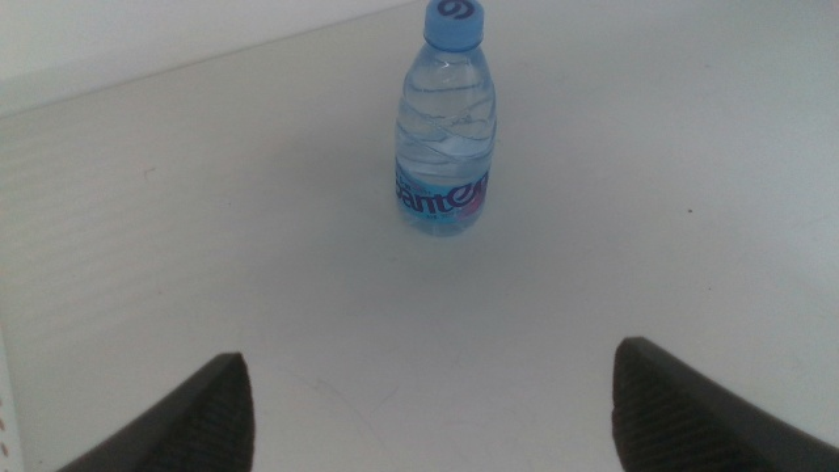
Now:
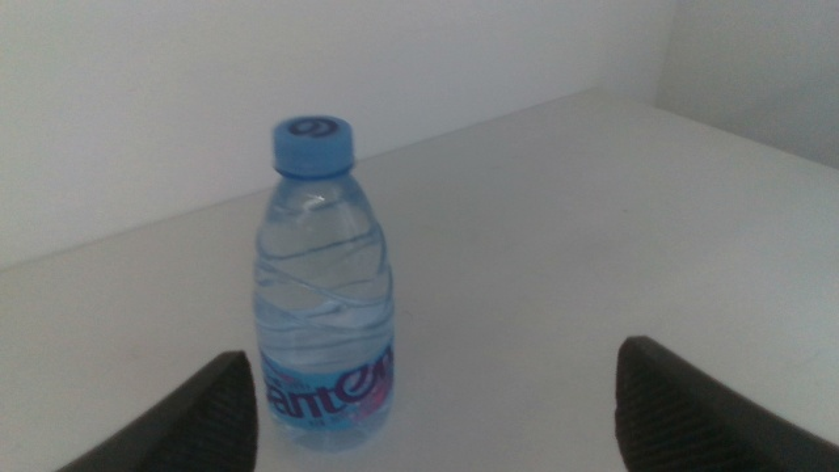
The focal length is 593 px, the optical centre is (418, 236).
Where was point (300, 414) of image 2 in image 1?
[421, 210]
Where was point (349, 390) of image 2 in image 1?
[456, 198]
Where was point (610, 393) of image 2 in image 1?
[653, 219]
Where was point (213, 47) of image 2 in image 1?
out of view
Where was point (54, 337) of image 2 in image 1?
[229, 130]
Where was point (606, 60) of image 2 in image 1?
out of view
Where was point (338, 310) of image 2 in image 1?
[457, 143]
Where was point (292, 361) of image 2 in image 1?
[420, 174]
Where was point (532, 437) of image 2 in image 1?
[585, 244]
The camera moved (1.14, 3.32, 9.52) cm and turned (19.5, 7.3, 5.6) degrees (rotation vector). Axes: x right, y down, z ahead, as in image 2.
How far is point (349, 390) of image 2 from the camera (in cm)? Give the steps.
Match in image 1: (456, 198)
Lens distortion: small
Without the rotation = (456, 198) rotated by (-19.5, -7.3, -5.6) degrees = (386, 404)
Parallax in x = 386 - 349 = 37 px
Pixels from centre = 386 - 418 = -32 px
Depth = (focal length * move right - pixels from centre * move ahead) / parallax = (593 * 1.14 - (-32) * 9.52) / 37 = (676.02 - (-304.64)) / 37 = 980.66 / 37 = 26.5 cm
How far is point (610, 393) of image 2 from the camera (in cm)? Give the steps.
Match in image 1: (653, 219)
Lens distortion: small
Without the rotation = (653, 219) rotated by (-19.5, -7.3, -5.6) degrees = (584, 403)
Parallax in x = 584 - 610 = -26 px
Pixels from centre = 584 - 418 = 166 px
Depth = (focal length * move right - pixels from centre * move ahead) / parallax = (593 * 1.14 - 166 * 9.52) / (-26) = (676.02 - 1580.32) / (-26) = -904.3 / (-26) = 34.8 cm
